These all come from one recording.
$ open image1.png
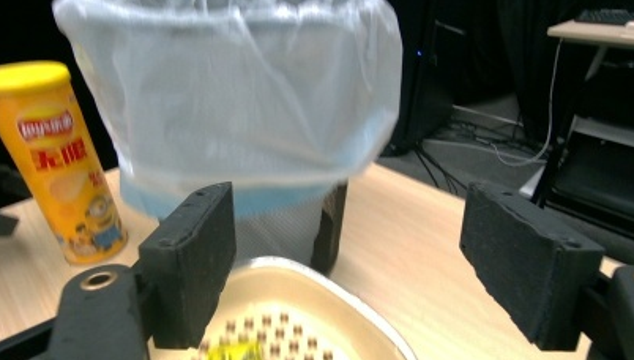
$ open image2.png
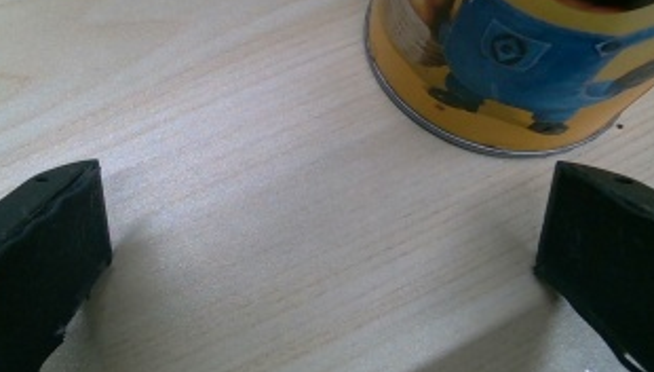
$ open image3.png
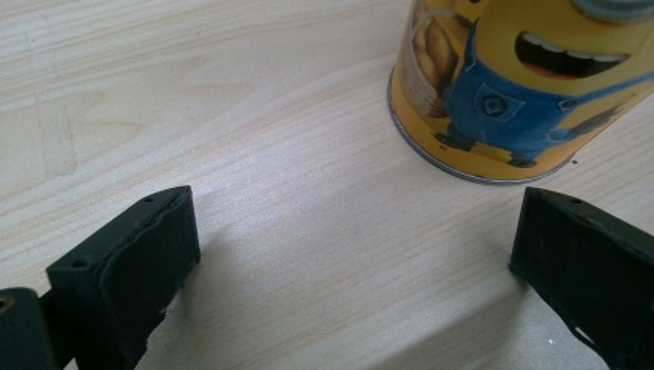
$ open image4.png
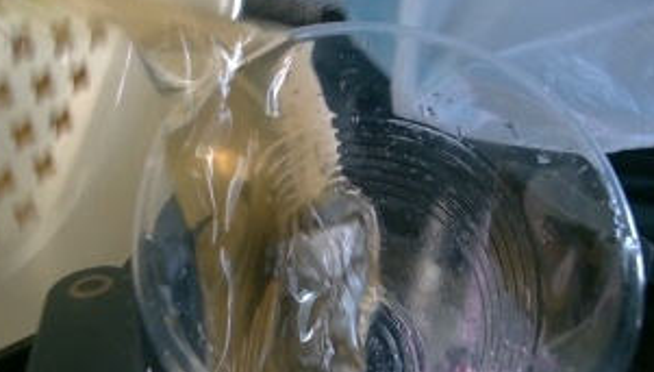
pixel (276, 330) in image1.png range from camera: 21.3 centimeters
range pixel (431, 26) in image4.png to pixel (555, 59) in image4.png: 4.0 centimeters
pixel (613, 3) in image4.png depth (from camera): 12.9 centimeters
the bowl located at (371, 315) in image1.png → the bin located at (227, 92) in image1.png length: 15.0 centimeters
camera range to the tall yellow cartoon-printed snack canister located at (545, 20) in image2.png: 7.4 centimeters
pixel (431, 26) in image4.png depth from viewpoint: 15.0 centimeters
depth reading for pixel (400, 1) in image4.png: 15.0 centimeters
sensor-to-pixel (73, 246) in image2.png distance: 7.2 centimeters
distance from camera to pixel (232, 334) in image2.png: 9.1 centimeters
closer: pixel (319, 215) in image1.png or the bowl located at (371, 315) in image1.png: the bowl located at (371, 315) in image1.png
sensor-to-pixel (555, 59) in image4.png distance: 14.5 centimeters
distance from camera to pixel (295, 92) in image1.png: 19.8 centimeters
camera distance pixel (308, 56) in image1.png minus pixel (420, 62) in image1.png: -145.6 centimeters
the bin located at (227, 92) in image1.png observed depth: 19.4 centimeters
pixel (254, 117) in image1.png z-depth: 20.2 centimeters
